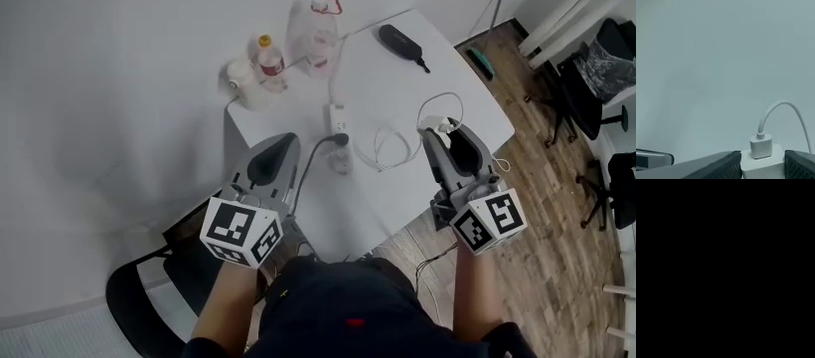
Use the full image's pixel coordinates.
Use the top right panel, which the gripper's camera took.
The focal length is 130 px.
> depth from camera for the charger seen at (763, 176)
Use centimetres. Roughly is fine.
approximately 9 centimetres
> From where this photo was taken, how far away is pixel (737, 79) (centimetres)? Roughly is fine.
approximately 60 centimetres
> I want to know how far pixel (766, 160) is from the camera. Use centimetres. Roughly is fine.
approximately 10 centimetres
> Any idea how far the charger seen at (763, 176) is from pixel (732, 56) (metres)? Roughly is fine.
approximately 0.60 metres
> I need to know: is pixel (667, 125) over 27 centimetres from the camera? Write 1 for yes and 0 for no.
1
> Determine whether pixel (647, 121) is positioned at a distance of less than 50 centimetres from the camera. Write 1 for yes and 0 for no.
0
